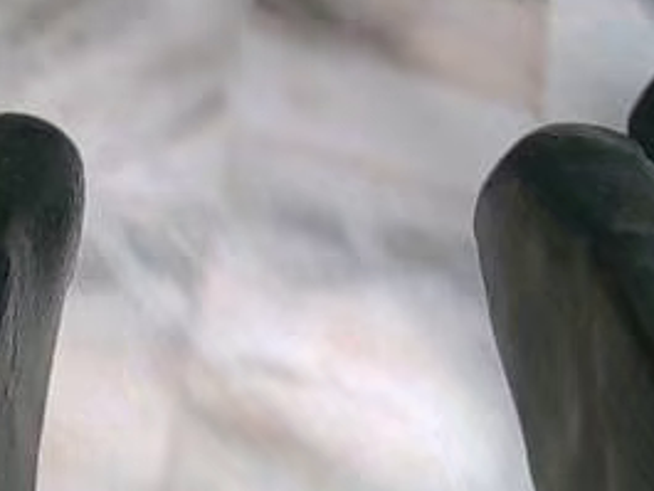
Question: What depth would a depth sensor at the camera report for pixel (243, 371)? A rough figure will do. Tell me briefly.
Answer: Pixel (243, 371) is at a depth of 0.84 metres.

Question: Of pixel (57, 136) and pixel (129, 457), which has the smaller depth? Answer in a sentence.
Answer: When pixel (57, 136) and pixel (129, 457) are compared by distance to the camera, the closer is pixel (57, 136).

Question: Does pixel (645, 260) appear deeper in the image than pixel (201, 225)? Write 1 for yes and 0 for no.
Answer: 0

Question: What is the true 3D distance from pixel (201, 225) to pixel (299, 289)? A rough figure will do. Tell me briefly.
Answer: The 3D distance between pixel (201, 225) and pixel (299, 289) comes to 0.11 metres.

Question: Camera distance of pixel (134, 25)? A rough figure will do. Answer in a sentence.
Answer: From the viewpoint of this photo, pixel (134, 25) is 0.98 metres away.

